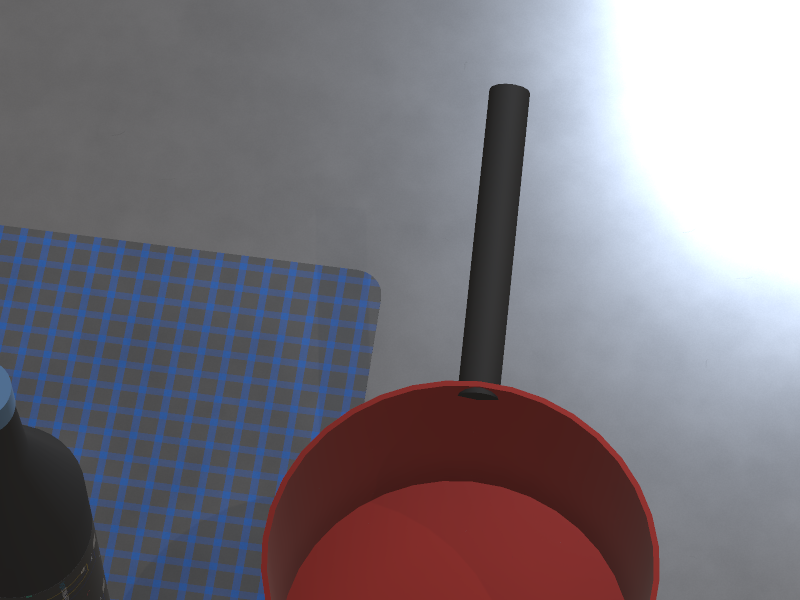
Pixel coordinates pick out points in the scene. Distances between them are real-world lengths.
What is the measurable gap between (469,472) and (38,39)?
1.267 ft

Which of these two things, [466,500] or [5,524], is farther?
[466,500]

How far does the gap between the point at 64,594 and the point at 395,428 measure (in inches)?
8.19

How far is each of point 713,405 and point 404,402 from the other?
0.685ft

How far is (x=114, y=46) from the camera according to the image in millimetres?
1775

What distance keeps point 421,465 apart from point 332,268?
148 millimetres

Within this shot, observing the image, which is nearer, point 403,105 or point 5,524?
point 5,524

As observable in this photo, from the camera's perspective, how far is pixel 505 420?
1.566 m

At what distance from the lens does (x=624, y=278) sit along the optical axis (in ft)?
5.585

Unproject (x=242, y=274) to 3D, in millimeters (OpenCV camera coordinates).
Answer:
(-90, -15, 1701)

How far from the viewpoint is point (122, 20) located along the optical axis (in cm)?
178.4

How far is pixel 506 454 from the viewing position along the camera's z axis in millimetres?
1600

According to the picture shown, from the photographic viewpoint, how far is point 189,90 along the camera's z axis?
176.1 centimetres

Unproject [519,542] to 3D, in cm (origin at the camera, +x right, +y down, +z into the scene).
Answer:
(6.5, 13.2, 161.9)

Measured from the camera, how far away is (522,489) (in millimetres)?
1628

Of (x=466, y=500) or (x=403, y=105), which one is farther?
(x=403, y=105)

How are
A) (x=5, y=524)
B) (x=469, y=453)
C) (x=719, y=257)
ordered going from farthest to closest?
(x=719, y=257), (x=469, y=453), (x=5, y=524)

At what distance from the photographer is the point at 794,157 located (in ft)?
5.711

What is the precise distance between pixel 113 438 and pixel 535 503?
23.6cm

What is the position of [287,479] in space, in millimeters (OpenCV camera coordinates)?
(-57, 91, 1514)

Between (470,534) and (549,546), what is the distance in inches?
1.71

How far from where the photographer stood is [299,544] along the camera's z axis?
1.589 metres

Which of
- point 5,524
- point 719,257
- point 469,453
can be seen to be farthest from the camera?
point 719,257
